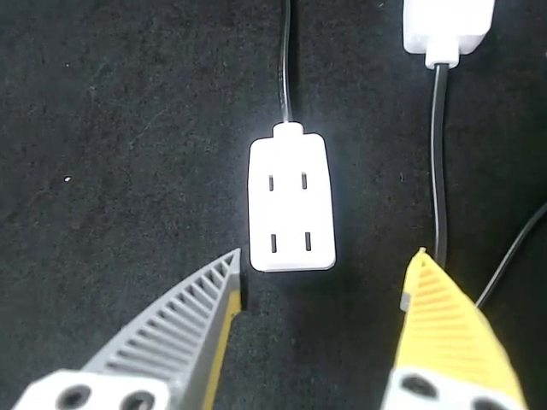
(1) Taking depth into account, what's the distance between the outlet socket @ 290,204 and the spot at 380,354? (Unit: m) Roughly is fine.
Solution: 0.06
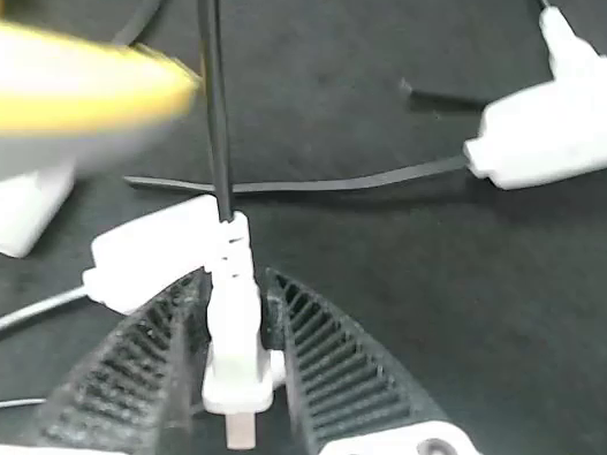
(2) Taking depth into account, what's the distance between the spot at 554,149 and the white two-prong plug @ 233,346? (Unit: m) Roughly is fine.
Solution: 0.13
